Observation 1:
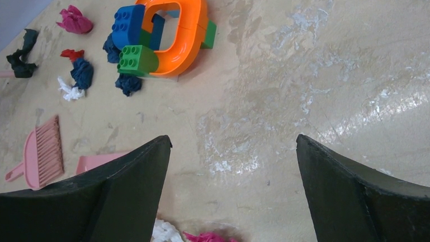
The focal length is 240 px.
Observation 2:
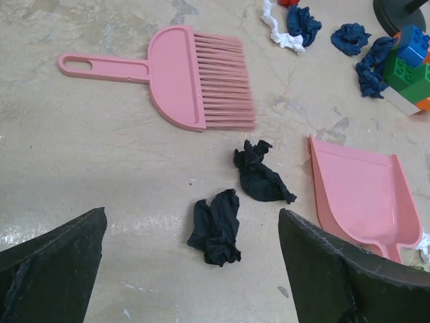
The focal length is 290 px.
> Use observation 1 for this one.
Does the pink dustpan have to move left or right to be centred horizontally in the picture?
Right.
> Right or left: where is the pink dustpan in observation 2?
Right.
